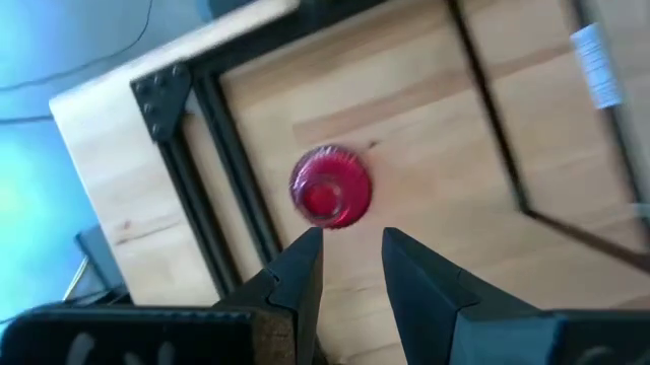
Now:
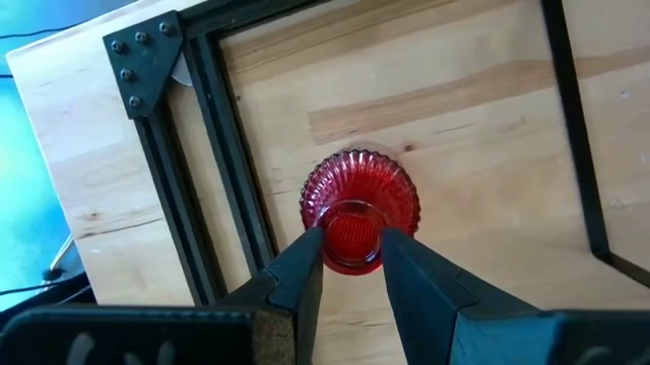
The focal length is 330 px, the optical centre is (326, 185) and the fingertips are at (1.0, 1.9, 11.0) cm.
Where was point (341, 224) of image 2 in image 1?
[315, 197]
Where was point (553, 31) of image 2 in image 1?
[469, 46]
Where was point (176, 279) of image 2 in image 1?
[199, 272]
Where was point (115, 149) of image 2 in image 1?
[142, 169]
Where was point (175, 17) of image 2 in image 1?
[184, 63]
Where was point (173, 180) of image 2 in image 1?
[191, 188]
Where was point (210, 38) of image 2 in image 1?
[212, 76]
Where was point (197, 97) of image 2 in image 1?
[205, 122]
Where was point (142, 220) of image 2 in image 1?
[168, 223]
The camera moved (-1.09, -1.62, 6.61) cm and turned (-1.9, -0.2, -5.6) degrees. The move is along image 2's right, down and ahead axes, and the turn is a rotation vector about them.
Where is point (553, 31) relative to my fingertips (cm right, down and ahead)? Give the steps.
Same point in image 1: (469, 46)
Lens distortion: small
Without the rotation = (469, 46) rotated by (1.9, 0.2, 5.6) degrees = (486, 48)
Parallax in x = 486 - 553 = -67 px
Pixels from centre = 486 - 326 = 160 px
Depth = (focal length · move right - pixels from centre · move ahead) / parallax = (330 · (-1.09) - 160 · 6.61) / (-67) = (-359.7 - 1057.6) / (-67) = -1417.3 / (-67) = 21.2 cm
Right of the camera ≈ 14.7 cm
Down from the camera ≈ -10.0 cm
Offset = (right, down, depth) - fingertips = (14.7, -10.0, 21.2) - (1.0, 1.9, 11.0) = (13.7, -11.9, 10.2) cm
Between the fingers? no
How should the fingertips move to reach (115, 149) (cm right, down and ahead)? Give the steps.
Same point in image 1: (142, 169)
Lens distortion: small
Without the rotation = (142, 169) rotated by (1.9, 0.2, 5.6) degrees = (146, 140)
Parallax in x = 146 - 115 = 31 px
Pixels from centre = 146 - 326 = -180 px
Depth = (focal length · move right - pixels from centre · move ahead) / parallax = (330 · (-1.09) - (-180) · 6.61) / 31 = (-359.7 - (-1189.8)) / 31 = 830.1 / 31 = 26.8 cm
Right of the camera ≈ -17.4 cm
Down from the camera ≈ -2.9 cm
Offset = (right, down, depth) - fingertips = (-17.4, -2.9, 26.8) - (1.0, 1.9, 11.0) = (-18.4, -4.8, 15.8) cm
Between the fingers? no
